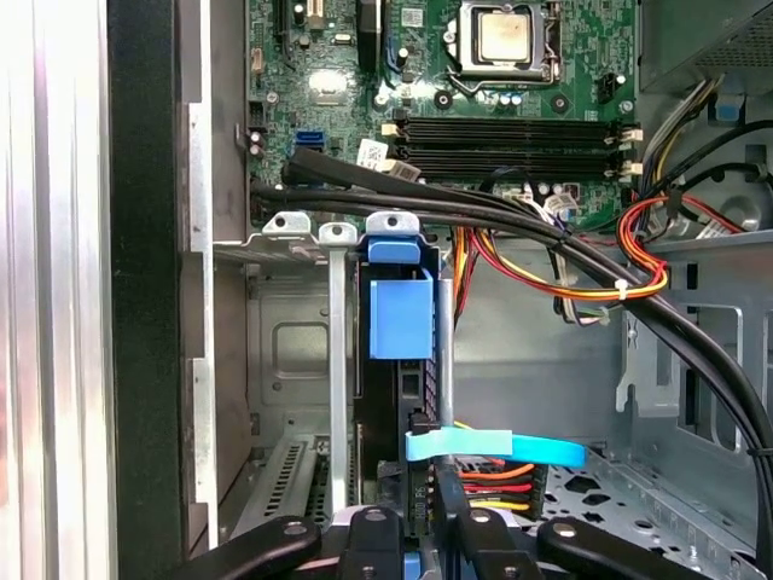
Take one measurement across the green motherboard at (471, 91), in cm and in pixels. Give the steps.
Physical size ≈ 24.5 cm
Edge pixels: (249, 91), (634, 91)
Apparent size = 634 - 249 = 385 px
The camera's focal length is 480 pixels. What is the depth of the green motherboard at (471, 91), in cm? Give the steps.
Depth = focal length · physical size / apparent size = 480 · 24.5 / 385 = 30.5 cm
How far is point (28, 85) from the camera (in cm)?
29.7
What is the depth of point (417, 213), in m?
0.227
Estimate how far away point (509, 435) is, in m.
0.153
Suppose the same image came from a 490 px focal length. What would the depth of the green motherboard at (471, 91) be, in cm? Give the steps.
Depth = focal length · physical size / apparent size = 490 · 24.5 / 385 = 31.2 cm
